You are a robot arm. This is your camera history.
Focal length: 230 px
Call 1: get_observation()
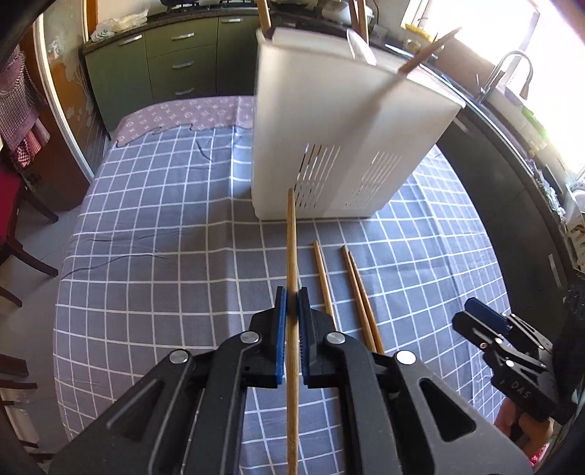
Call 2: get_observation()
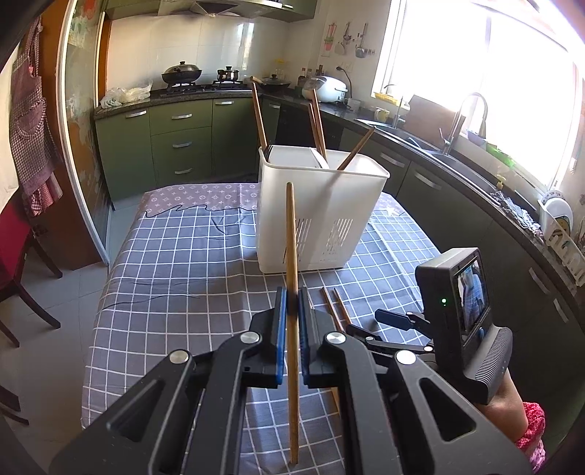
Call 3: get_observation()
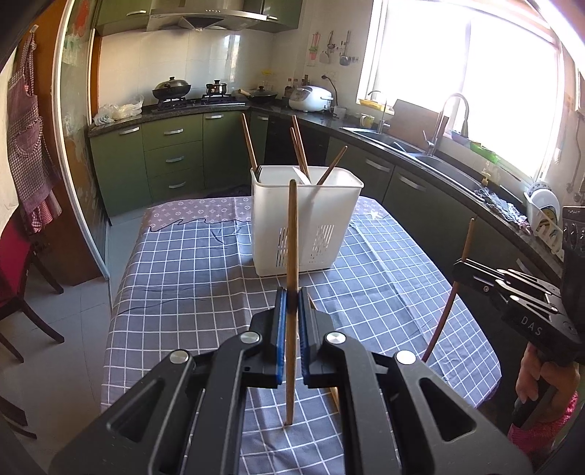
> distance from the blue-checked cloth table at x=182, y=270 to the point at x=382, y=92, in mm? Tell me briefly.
About 1723 millimetres, straight-line.
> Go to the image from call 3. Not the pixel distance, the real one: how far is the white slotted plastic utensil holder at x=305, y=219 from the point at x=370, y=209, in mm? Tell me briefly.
Estimated: 344 millimetres.
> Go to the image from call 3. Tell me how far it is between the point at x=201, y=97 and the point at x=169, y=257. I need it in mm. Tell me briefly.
Looks like 1960 millimetres.
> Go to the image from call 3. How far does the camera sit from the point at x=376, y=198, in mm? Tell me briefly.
Somewhere near 980 millimetres.
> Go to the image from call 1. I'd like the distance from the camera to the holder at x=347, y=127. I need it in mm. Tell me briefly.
About 122 millimetres from the camera.
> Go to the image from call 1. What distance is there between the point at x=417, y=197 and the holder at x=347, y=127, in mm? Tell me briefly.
~205 millimetres
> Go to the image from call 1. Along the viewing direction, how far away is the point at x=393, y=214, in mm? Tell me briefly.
Roughly 248 millimetres from the viewpoint.
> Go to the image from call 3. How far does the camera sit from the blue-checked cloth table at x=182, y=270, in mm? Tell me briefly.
332 millimetres.
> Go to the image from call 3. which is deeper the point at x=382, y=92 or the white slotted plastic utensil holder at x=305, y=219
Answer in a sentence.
I'd go with the point at x=382, y=92.
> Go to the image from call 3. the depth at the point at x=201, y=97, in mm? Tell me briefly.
Around 1646 millimetres.
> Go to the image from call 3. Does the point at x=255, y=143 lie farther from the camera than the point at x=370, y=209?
yes
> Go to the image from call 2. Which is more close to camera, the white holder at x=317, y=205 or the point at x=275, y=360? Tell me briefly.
The point at x=275, y=360, by the look of it.
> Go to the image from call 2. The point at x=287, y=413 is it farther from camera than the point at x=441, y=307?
yes
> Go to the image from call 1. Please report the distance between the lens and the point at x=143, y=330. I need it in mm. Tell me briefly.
Depth: 146 millimetres.
